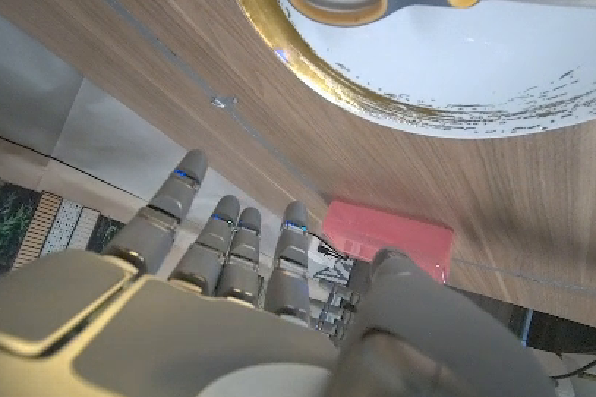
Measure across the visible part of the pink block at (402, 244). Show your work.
Physical size ≈ 20.5 cm
Endpoints: (322, 224), (449, 256)
Apparent size = √((449 − 322)² + (256 − 224)²) = 131 px
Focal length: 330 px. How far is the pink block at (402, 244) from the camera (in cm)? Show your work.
Distance = focal length × physical size / apparent size = 330 × 20.5 / 131 = 51.6 cm
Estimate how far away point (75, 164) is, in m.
0.548
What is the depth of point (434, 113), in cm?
26.5
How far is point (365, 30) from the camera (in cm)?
22.6
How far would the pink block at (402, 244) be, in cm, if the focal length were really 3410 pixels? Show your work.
Distance = focal length × physical size / apparent size = 3410 × 20.5 / 131 = 533.6 cm
